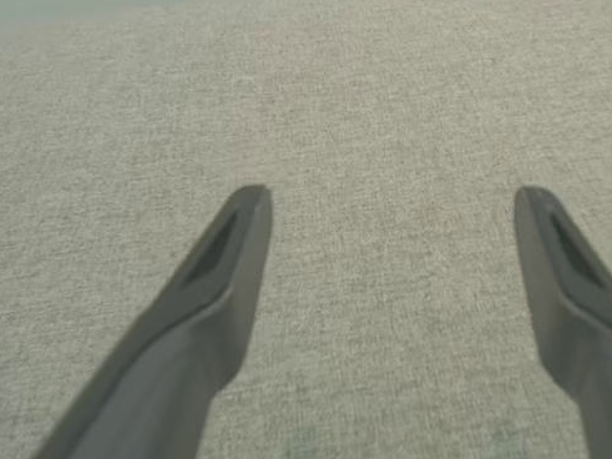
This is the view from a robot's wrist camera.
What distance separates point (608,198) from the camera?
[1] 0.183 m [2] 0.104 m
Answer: 1
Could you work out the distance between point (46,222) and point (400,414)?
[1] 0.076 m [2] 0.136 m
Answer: 2
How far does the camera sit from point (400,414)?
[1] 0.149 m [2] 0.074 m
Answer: 1
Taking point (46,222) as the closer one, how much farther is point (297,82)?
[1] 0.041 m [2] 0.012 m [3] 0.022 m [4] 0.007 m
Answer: 1
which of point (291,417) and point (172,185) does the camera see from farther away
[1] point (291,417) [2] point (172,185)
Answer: 2
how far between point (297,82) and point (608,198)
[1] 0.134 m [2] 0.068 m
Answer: 1
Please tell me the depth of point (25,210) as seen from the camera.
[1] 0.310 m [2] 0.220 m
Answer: 2
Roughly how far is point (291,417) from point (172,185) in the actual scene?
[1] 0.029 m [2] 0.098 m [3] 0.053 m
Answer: 2
